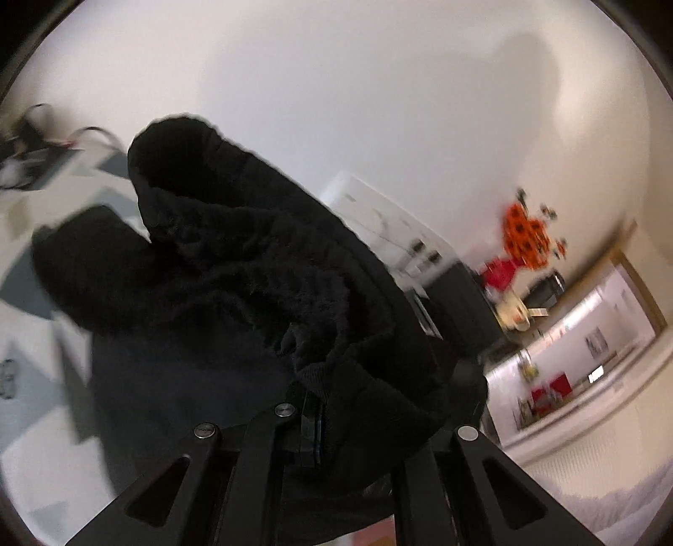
From the camera's point of view, is the point at column 342, row 111 or the point at column 171, row 217 farther away?
the point at column 342, row 111
Estimate, in the real 3D scene, the distance from the point at column 286, row 68 to the point at column 320, row 86. I need it in m.
0.064 m
The point at column 461, row 192 or the point at column 286, row 68, which one's closer?
the point at column 286, row 68
In this picture, how far from the camera is the white wall @ column 378, row 84? I need it in m.
0.327 m
